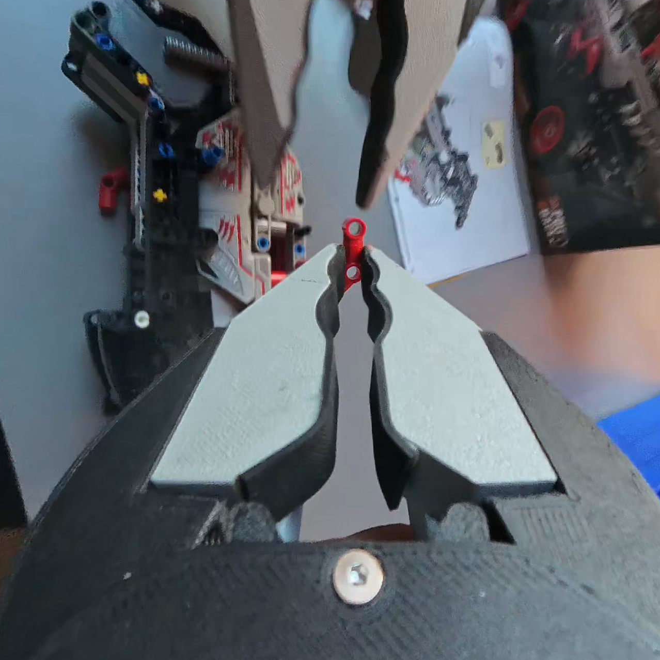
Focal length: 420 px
When the point at (105, 480) and the point at (326, 32) are compared by camera distance, the farther is the point at (326, 32).
Checking the point at (372, 231) against the point at (227, 408), the one with less depth is the point at (227, 408).
Between the point at (460, 468) and the point at (244, 281), the nearer to the camera turns out to be the point at (460, 468).
Looking through the camera, the point at (295, 191) is about 19.4 centimeters away.
The real-world distance between the point at (460, 468) and the point at (372, 231) is approximately 22.4 centimeters.
The point at (227, 408) and the point at (326, 32) are 26.3 centimeters apart.
